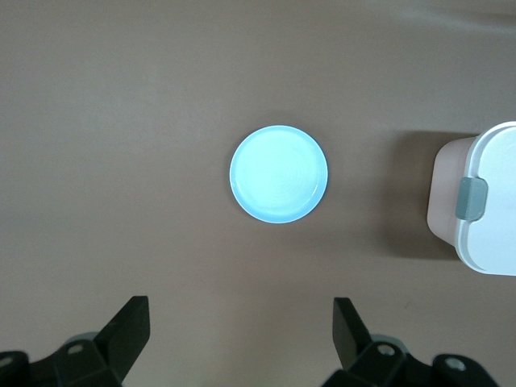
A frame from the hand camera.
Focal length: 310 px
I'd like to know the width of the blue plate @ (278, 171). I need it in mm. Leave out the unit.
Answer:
186
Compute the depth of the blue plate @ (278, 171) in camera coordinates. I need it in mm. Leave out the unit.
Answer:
606
